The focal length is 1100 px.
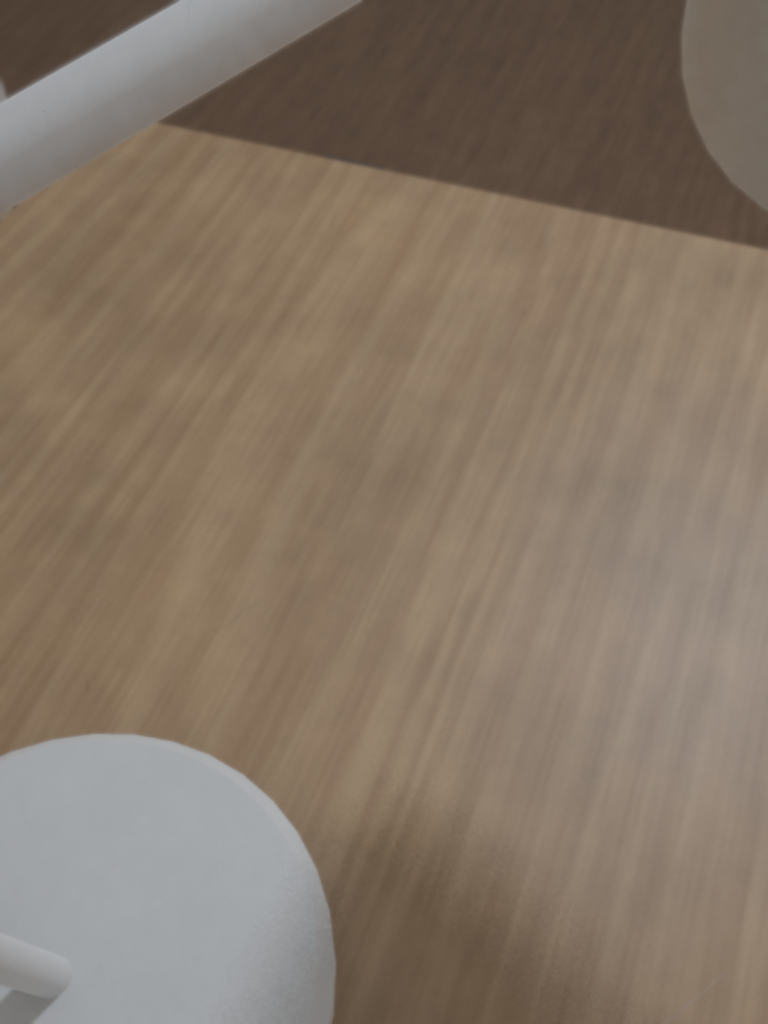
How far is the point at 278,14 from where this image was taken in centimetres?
15.1

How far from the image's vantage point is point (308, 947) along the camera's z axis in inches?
12.86

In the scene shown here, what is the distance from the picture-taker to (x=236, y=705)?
1.310 ft

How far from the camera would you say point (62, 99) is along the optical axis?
14.4 centimetres

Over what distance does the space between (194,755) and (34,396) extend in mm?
213

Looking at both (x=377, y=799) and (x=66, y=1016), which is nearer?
(x=66, y=1016)

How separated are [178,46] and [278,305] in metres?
0.397

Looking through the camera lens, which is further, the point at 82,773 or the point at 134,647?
the point at 134,647

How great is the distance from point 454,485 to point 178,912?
8.23 inches

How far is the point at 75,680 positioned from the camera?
40.6 cm

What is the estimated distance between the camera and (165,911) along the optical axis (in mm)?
334

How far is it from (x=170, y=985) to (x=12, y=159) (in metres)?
0.256

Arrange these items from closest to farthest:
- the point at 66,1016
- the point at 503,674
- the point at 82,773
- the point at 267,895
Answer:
the point at 66,1016
the point at 267,895
the point at 82,773
the point at 503,674

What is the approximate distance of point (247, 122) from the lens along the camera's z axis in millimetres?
2040

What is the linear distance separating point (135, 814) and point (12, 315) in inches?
11.28

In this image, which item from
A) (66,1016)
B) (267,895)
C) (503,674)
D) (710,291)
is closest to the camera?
(66,1016)

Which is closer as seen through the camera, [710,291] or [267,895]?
[267,895]

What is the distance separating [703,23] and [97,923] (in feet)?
0.977

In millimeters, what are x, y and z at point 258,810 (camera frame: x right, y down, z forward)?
(-41, 97, 354)

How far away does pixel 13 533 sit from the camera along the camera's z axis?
1.480ft

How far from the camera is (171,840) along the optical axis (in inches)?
13.71

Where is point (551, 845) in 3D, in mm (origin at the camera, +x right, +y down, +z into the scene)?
(56, 111, 365)

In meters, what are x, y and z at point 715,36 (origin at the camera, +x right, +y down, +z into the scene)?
(0.075, -0.108, 0.249)
